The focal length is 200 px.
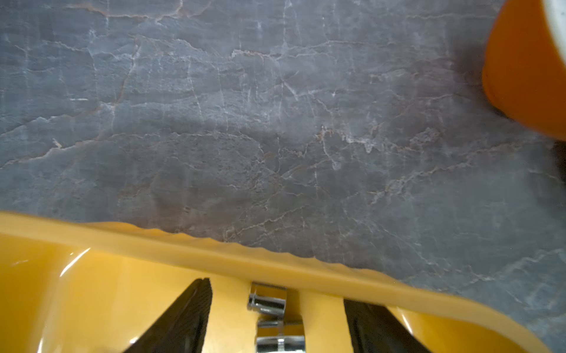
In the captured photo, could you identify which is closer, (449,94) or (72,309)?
(72,309)

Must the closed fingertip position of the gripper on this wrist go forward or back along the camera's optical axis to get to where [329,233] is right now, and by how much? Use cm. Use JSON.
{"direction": "forward", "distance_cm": 3.2}

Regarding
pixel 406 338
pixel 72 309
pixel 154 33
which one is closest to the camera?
pixel 406 338

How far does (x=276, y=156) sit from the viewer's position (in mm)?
132

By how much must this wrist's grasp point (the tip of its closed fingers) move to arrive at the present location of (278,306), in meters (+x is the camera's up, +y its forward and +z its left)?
(-0.017, 0.015, 0.000)

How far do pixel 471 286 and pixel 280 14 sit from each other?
21.3 cm

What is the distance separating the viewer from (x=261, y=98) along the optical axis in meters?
0.135

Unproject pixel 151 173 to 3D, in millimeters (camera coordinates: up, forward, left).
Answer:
(2, 129, 82)

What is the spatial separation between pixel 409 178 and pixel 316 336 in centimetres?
11.0

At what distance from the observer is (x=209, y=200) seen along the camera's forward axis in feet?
0.419

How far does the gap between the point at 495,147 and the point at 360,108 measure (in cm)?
9.6

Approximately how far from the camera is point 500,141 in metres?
0.136

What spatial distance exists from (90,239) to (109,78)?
12.3 cm

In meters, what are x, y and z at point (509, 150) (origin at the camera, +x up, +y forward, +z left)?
(0.016, 0.135, -0.160)

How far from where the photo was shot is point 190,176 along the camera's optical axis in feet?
0.423

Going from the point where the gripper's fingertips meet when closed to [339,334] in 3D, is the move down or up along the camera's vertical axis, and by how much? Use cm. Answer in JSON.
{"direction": "down", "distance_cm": 3.7}

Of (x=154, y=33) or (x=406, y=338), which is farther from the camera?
(x=154, y=33)

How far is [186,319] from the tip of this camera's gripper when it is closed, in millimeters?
41

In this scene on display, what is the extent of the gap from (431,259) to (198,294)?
140 millimetres

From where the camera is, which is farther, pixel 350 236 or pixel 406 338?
pixel 350 236

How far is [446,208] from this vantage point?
0.131 metres

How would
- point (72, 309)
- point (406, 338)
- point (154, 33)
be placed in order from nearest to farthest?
point (406, 338) → point (72, 309) → point (154, 33)

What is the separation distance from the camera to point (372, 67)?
0.139 meters

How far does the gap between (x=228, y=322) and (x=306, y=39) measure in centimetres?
17.9

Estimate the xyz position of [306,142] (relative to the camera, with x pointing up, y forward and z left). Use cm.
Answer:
(2.1, 13.3, -2.0)

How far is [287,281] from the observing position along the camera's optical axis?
61 millimetres

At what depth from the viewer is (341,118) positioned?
0.443ft
